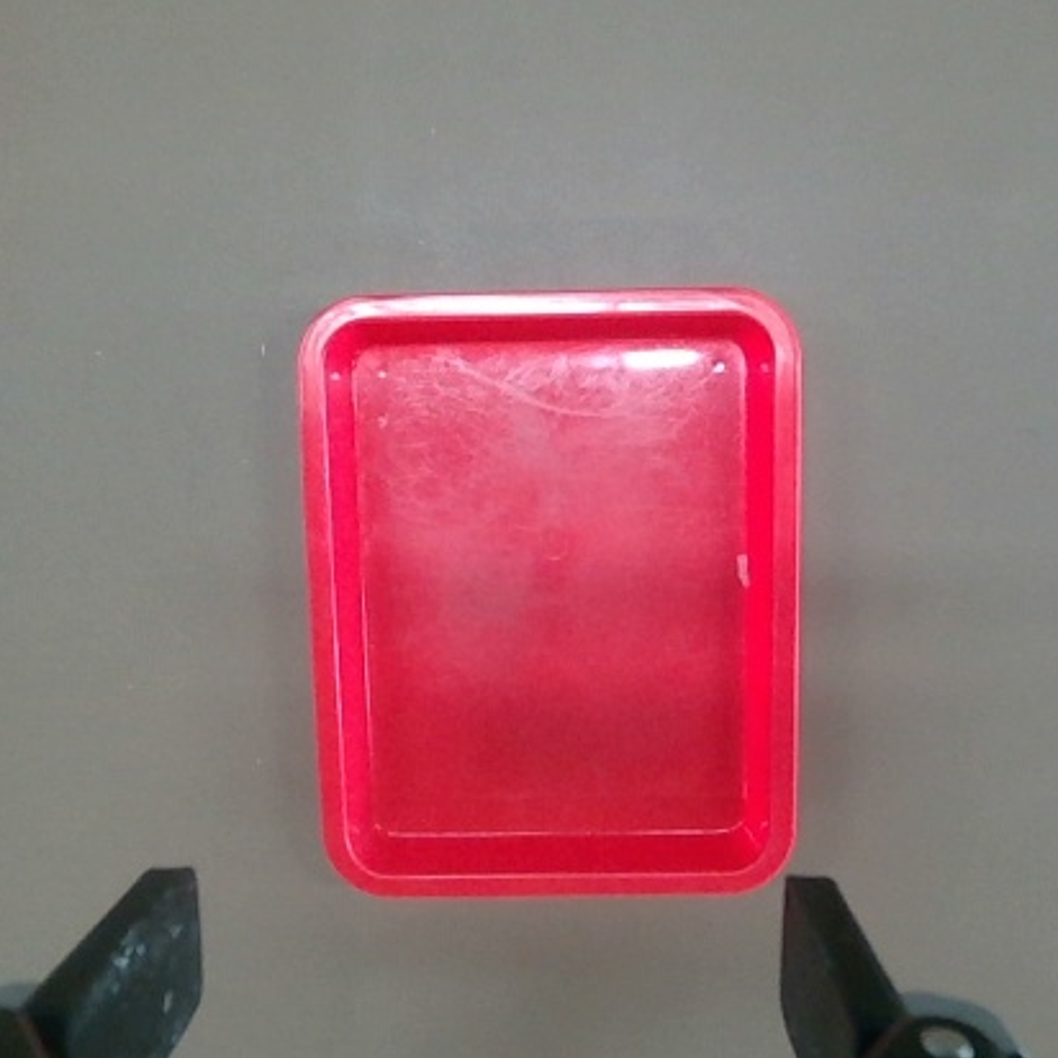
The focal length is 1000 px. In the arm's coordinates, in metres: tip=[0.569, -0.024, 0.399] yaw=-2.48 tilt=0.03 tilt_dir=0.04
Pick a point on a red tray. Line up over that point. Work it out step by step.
Red tray: pixel (555, 609)
Spot straight below the gripper: (560, 571)
Error right in the picture ~ -0.003 m
Error up in the picture ~ -0.022 m
Picture right, in the arm's axes = (cos(yaw), sin(yaw)) = (cos(-2.48), sin(-2.48)) = (-0.789, -0.614)
Picture up, in the arm's axes = (-sin(yaw), cos(yaw)) = (0.614, -0.789)
Move = error right * picture right + error up * picture up = -0.003 * (-0.789, -0.614) + (-0.022) * (0.614, -0.789) = (-0.011, 0.019) m
Goal = tip + move = (0.569, -0.024) + (-0.011, 0.019) = (0.558, -0.005) m
Distance to move = sqrt((-0.011)**2 + 0.019**2) = 0.022 m
Lined up before the move (within 0.02 m)? 0.022 >= 0.02, so no
